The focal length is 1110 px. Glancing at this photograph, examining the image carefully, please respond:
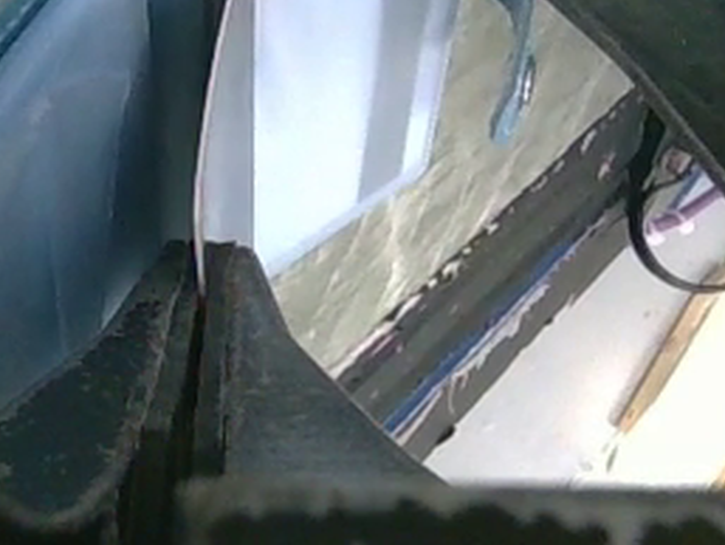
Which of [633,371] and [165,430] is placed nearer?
[165,430]

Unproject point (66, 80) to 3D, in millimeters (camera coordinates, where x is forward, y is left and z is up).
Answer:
(122, 34, 22)

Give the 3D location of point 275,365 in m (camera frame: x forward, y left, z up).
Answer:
(0.100, 0.008, -0.008)

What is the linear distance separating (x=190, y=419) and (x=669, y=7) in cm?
12.2

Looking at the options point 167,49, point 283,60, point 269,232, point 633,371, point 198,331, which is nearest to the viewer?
point 198,331

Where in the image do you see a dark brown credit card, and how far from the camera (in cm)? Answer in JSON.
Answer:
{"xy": [227, 86], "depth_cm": 15.6}

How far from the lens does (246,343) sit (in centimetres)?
10.5

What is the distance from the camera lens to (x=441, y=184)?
11.45 inches

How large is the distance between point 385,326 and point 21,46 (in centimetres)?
21.0

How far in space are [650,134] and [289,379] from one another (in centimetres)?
36.6

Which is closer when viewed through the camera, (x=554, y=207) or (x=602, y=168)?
(x=554, y=207)

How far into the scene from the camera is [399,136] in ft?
0.693

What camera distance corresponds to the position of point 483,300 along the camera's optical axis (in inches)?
14.80

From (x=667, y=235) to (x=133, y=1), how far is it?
473 millimetres

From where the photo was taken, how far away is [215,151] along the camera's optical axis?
159mm

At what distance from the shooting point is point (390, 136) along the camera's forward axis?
0.683 ft

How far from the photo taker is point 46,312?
13.1cm

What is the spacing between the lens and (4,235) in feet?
0.385
